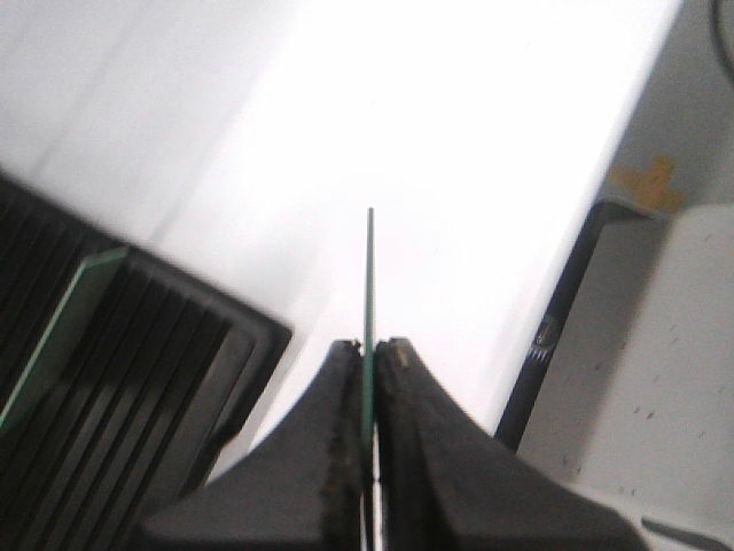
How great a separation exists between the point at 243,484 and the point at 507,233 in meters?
0.24

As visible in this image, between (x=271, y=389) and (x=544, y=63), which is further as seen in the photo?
(x=544, y=63)

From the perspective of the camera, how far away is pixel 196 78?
1.010 feet

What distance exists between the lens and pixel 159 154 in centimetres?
30.0

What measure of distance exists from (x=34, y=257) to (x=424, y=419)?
23.3 centimetres

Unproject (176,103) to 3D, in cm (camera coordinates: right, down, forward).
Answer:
(-10.4, -7.9, 30.5)

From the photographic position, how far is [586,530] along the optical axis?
5.5 centimetres

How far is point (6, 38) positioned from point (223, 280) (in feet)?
0.61

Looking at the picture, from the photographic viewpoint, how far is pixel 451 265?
0.29 meters

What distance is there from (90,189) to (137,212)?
0.03 meters

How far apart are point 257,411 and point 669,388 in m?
0.49

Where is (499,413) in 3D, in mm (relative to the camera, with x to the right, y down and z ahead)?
(63, 79, 272)

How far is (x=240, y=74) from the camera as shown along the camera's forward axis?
30.8 cm

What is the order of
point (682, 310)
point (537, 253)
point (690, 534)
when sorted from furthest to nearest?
point (682, 310) > point (690, 534) > point (537, 253)

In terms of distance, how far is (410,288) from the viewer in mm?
284

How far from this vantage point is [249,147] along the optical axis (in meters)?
0.30

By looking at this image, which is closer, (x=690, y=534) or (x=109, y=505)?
(x=109, y=505)

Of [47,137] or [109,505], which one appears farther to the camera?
[47,137]

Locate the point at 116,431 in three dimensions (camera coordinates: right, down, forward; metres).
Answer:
(-0.108, 0.078, 0.243)

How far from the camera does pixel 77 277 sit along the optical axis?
0.20m

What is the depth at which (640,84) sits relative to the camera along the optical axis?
30.2 centimetres

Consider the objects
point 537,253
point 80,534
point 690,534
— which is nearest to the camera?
point 80,534

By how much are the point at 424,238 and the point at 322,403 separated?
20.1 centimetres
